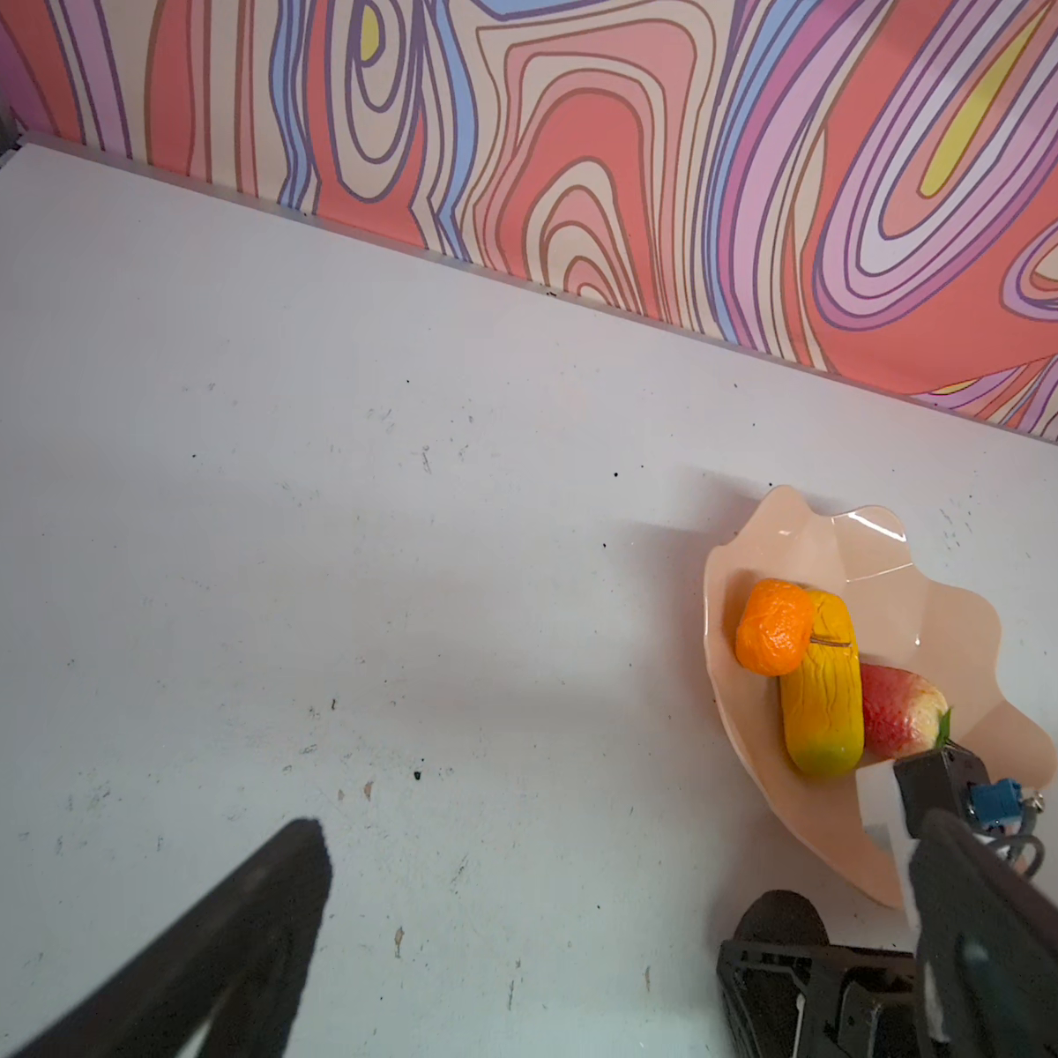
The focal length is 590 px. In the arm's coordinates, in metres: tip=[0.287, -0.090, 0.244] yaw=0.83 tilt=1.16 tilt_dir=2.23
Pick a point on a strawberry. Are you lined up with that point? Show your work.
Strawberry: at (895, 715)
Spot straight below the gripper: (415, 961)
Error right in the image ≈ 0.267 m
Error up in the image ≈ 0.118 m
Image right, in the arm's axes = (cos(yaw), sin(yaw)) = (cos(0.83), sin(0.83)) = (0.675, 0.738)
Image up, in the arm's axes = (-sin(yaw), cos(yaw)) = (-0.738, 0.675)
Move = error right × image right + error up × image up = 0.267 × (0.675, 0.738) + 0.118 × (-0.738, 0.675) = (0.093, 0.277) m
New position = tip + move = (0.287, -0.090) + (0.093, 0.277) = (0.380, 0.187) m
Length of the move = √(0.093² + 0.277²) = 0.292 m
Lined up (within 0.02 m)? 0.292 ≥ 0.02, so no
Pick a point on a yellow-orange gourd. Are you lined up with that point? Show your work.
Yellow-orange gourd: at (823, 697)
Spot straight below the gripper: (415, 961)
Error right in the image ≈ 0.215 m
Error up in the image ≈ 0.123 m
Image right, in the arm's axes = (cos(yaw), sin(yaw)) = (cos(0.83), sin(0.83)) = (0.675, 0.738)
Image up, in the arm's axes = (-sin(yaw), cos(yaw)) = (-0.738, 0.675)
Move = error right × image right + error up × image up = 0.215 × (0.675, 0.738) + 0.123 × (-0.738, 0.675) = (0.054, 0.242) m
New position = tip + move = (0.287, -0.090) + (0.054, 0.242) = (0.341, 0.152) m
Length of the move = √(0.054² + 0.242²) = 0.248 m
Lined up (within 0.02 m)? 0.248 ≥ 0.02, so no
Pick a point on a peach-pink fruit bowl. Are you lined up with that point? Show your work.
Peach-pink fruit bowl: at (814, 532)
Spot straight below the gripper: (415, 961)
Error right in the image ≈ 0.238 m
Error up in the image ≈ 0.246 m
Image right, in the arm's axes = (cos(yaw), sin(yaw)) = (cos(0.83), sin(0.83)) = (0.675, 0.738)
Image up, in the arm's axes = (-sin(yaw), cos(yaw)) = (-0.738, 0.675)
Move = error right × image right + error up × image up = 0.238 × (0.675, 0.738) + 0.246 × (-0.738, 0.675) = (-0.021, 0.342) m
New position = tip + move = (0.287, -0.090) + (-0.021, 0.342) = (0.266, 0.252) m
Length of the move = √((-0.021)² + 0.342²) = 0.343 m
Lined up (within 0.02 m)? 0.343 ≥ 0.02, so no
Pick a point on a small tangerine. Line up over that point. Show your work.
Small tangerine: at (771, 627)
Spot straight below the gripper: (415, 961)
Error right in the image ≈ 0.172 m
Error up in the image ≈ 0.152 m
Image right, in the arm's axes = (cos(yaw), sin(yaw)) = (cos(0.83), sin(0.83)) = (0.675, 0.738)
Image up, in the arm's axes = (-sin(yaw), cos(yaw)) = (-0.738, 0.675)
Move = error right × image right + error up × image up = 0.172 × (0.675, 0.738) + 0.152 × (-0.738, 0.675) = (0.004, 0.230) m
New position = tip + move = (0.287, -0.090) + (0.004, 0.230) = (0.291, 0.140) m
Length of the move = √(0.004² + 0.230²) = 0.230 m
Lined up to begin with (within 0.02 m)? 0.230 ≥ 0.02, so no
